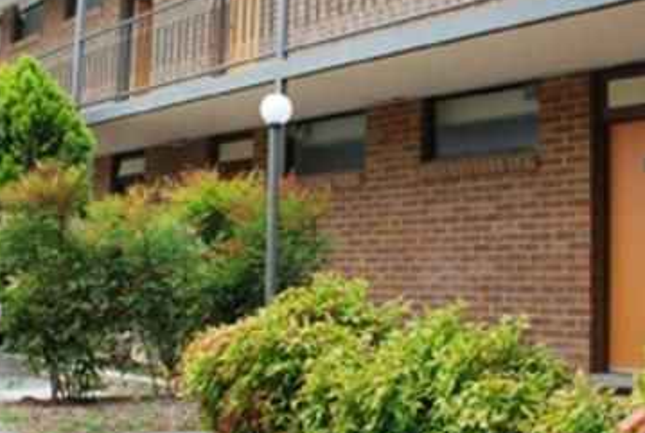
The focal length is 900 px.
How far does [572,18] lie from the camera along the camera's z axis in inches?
255

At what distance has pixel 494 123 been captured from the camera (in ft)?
28.8

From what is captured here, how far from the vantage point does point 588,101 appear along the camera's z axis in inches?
308

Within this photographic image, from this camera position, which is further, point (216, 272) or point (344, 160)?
point (344, 160)

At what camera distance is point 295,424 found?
4.41m

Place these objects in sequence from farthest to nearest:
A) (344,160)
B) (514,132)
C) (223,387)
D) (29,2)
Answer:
(29,2) → (344,160) → (514,132) → (223,387)

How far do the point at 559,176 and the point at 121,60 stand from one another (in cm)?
661

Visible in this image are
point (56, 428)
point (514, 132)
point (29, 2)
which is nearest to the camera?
point (56, 428)

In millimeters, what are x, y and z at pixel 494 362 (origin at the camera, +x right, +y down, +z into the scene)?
(757, 638, 3922)

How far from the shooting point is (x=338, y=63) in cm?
792

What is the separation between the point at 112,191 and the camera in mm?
14746

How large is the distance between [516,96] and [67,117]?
5317 mm

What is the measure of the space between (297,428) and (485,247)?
14.8ft

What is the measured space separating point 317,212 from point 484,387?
14.4 feet

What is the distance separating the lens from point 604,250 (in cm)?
774

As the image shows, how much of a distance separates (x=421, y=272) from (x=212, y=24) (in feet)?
14.8

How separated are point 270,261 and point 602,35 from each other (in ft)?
10.3

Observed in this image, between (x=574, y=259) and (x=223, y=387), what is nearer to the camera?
(x=223, y=387)

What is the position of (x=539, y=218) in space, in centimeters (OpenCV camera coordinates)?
(197, 2, 808)

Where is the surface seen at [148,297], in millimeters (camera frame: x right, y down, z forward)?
(-1544, 717, 8013)

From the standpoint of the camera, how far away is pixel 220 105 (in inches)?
402

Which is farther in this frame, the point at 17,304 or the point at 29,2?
the point at 29,2

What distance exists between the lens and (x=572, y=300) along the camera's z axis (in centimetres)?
778
